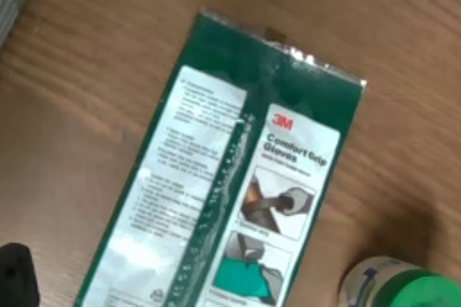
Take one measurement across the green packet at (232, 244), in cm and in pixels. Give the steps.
Physical size ~ 13.5 cm
Edges: (120, 198), (297, 272)
Apparent size = sqrt((297 - 120)**2 + (272 - 198)**2) = 192 px
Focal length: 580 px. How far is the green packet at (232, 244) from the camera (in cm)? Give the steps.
Depth = focal length * physical size / apparent size = 580 * 13.5 / 192 = 40.8 cm
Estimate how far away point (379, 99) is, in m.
0.47
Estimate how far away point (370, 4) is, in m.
0.48
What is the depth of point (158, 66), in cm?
42.5
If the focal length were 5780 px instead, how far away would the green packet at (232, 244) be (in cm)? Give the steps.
Depth = focal length * physical size / apparent size = 5780 * 13.5 / 192 = 406.4 cm
